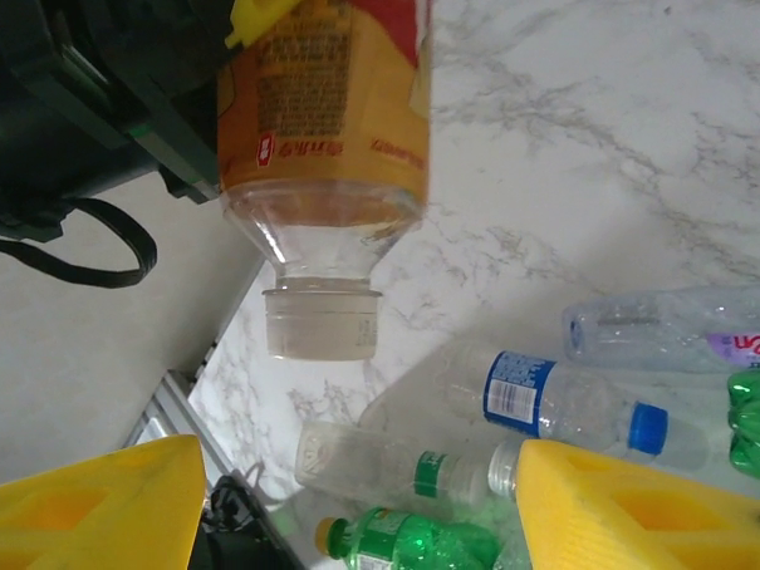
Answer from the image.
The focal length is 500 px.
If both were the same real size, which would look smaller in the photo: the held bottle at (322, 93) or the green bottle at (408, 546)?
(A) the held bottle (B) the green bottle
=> (B) the green bottle
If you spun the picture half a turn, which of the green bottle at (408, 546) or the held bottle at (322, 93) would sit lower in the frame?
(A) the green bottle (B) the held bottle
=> (B) the held bottle
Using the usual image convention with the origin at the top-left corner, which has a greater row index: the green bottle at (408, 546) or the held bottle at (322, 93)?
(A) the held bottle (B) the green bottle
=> (B) the green bottle
